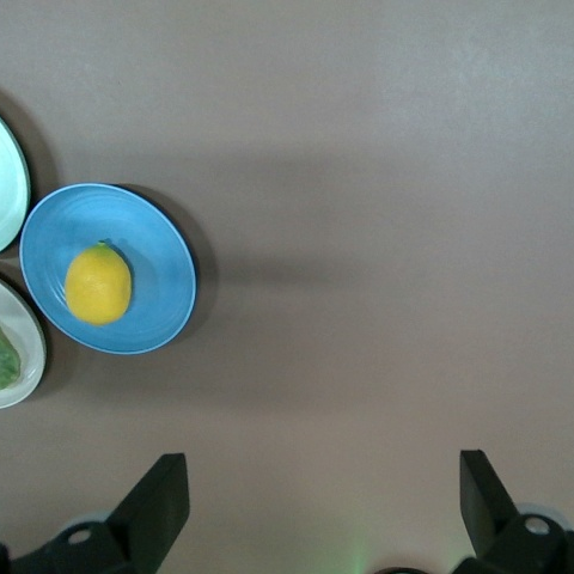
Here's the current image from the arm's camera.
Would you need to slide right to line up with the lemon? no
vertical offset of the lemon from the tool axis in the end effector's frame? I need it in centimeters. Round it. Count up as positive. 3
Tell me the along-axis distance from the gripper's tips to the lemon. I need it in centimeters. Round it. 32
